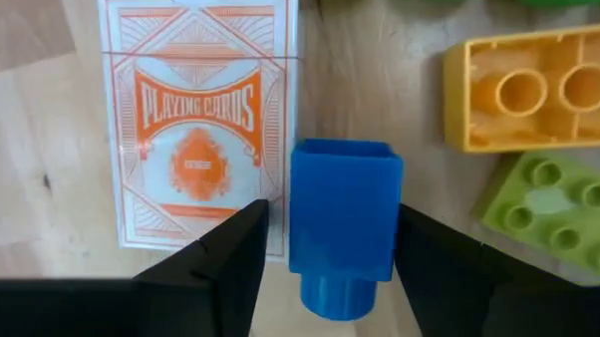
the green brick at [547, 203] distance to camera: 11 centimetres.
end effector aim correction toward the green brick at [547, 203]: 7 centimetres to the right; 0 centimetres up.
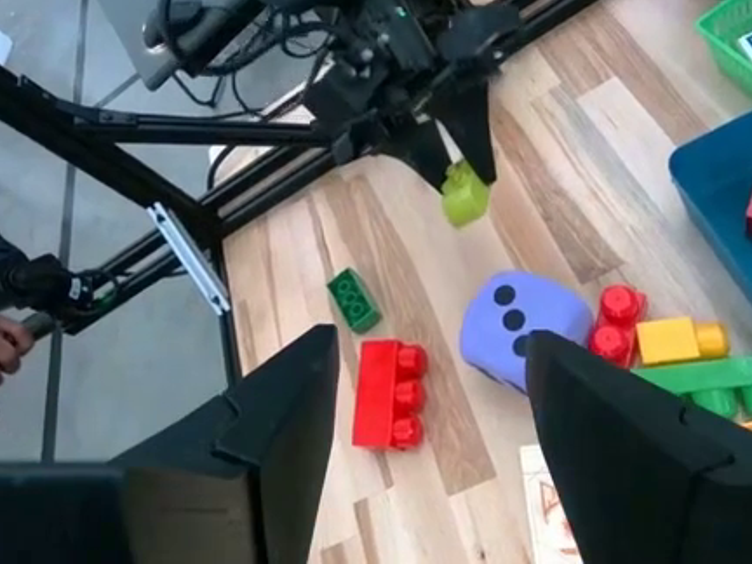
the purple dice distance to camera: 42 centimetres.
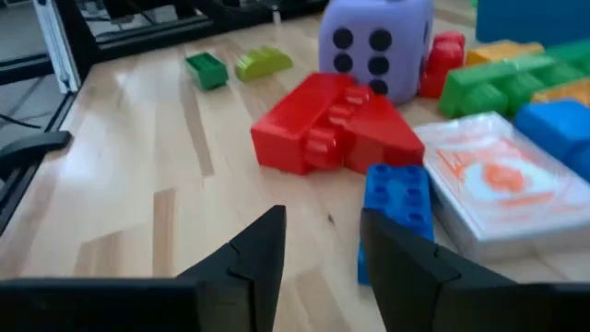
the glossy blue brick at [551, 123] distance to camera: 16 centimetres.
